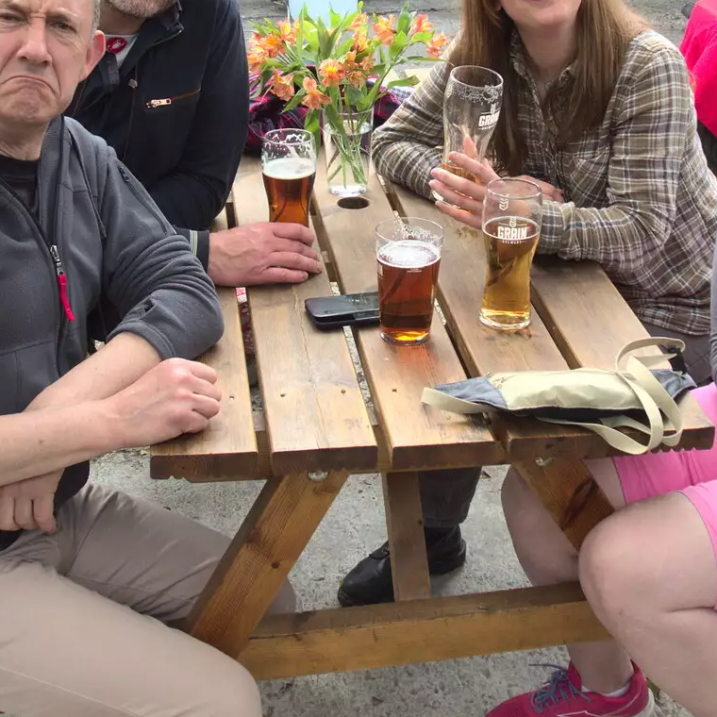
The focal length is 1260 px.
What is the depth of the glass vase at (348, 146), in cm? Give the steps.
Endpoints: (350, 111), (343, 198)
Real size ≈ 17.4 cm
Size in the image = √((350 - 343)² + (198 - 111)²) = 87 px
Distance = focal length × real size / size in the image = 1260 × 17.4 / 87 = 252.0 cm
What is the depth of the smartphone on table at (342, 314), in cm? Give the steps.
Endpoints: (306, 314), (379, 306)
Real size ≈ 11.6 cm
Size in the image = √((379 - 306)² + (314 - 306)²) = 73 px
Distance = focal length × real size / size in the image = 1260 × 11.6 / 73 = 200.2 cm
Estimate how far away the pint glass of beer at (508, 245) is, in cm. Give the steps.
Endpoints: (517, 177), (503, 330)
Real size ≈ 23.6 cm
Size in the image = √((517 - 503)² + (330 - 177)²) = 154 px
Distance = focal length × real size / size in the image = 1260 × 23.6 / 154 = 193.1 cm
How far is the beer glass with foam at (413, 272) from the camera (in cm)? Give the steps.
Endpoints: (410, 217), (404, 344)
Real size ≈ 19.1 cm
Size in the image = √((410 - 404)² + (344 - 217)²) = 127 px
Distance = focal length × real size / size in the image = 1260 × 19.1 / 127 = 189.5 cm
